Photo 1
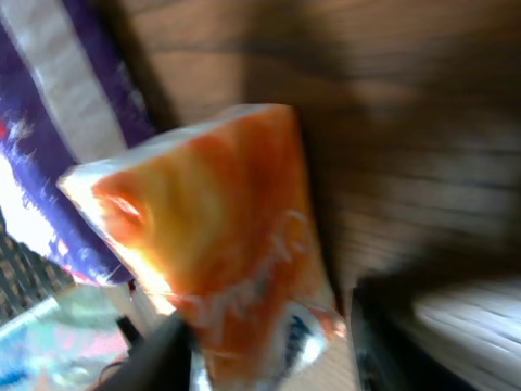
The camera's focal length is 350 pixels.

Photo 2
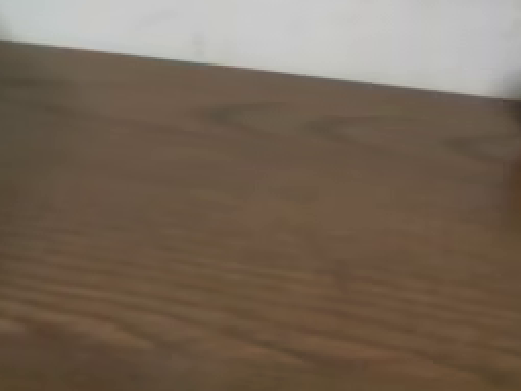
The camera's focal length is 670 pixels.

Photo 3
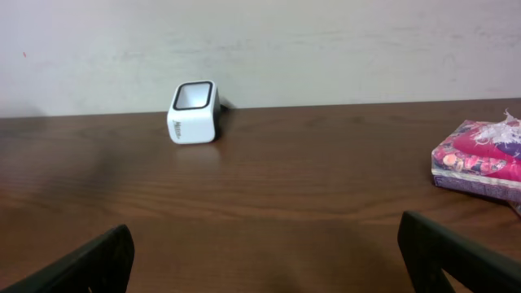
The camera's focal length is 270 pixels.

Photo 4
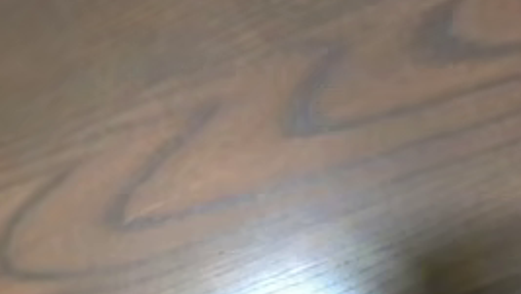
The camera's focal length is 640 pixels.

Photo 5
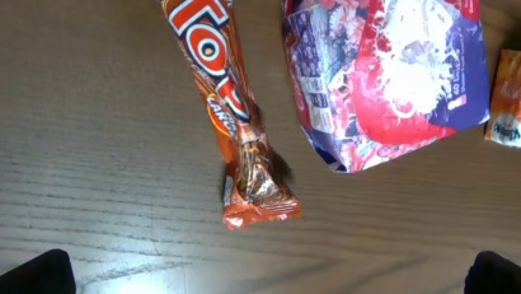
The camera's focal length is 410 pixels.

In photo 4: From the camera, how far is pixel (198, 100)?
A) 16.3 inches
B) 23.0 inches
A
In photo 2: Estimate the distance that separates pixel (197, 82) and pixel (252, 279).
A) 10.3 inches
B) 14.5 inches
A
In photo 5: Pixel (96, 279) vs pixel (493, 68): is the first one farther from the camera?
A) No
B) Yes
A
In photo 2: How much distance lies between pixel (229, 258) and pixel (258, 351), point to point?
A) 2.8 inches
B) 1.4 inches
A
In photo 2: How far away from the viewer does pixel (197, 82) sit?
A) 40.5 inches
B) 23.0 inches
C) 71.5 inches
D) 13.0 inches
B
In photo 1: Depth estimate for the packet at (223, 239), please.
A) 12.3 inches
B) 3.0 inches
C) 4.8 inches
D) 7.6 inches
B
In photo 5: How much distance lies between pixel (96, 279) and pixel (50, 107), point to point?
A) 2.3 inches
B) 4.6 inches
B
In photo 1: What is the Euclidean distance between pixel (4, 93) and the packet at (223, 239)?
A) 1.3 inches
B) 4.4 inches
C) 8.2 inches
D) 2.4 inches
B
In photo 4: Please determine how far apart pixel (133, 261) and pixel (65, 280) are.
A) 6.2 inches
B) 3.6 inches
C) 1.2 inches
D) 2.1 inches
D
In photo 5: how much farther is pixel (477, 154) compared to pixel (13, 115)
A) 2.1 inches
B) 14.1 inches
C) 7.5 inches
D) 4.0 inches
D
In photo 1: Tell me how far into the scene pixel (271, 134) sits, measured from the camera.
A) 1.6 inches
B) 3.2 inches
B
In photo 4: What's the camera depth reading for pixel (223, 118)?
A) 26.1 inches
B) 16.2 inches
B
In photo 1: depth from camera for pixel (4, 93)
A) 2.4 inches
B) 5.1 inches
B
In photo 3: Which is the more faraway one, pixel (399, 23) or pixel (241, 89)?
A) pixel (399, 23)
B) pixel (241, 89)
B
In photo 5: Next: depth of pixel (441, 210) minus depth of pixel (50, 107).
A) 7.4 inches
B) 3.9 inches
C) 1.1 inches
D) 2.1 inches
B
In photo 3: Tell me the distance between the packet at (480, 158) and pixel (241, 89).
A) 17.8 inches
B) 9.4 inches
A
